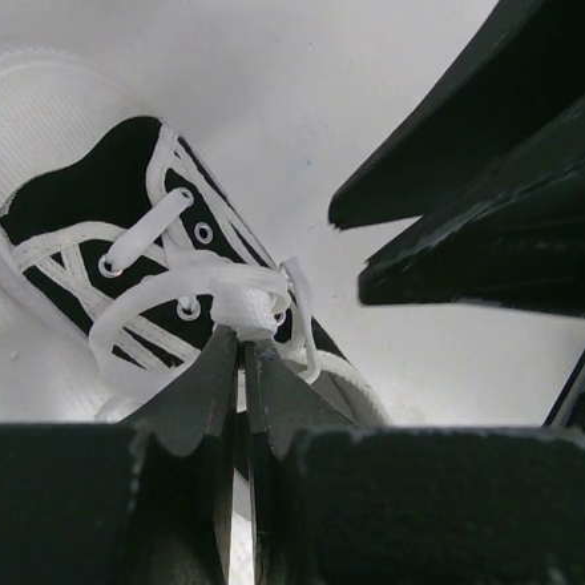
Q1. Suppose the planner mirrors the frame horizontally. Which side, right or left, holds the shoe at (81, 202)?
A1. Right.

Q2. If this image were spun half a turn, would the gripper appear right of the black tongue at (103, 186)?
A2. No.

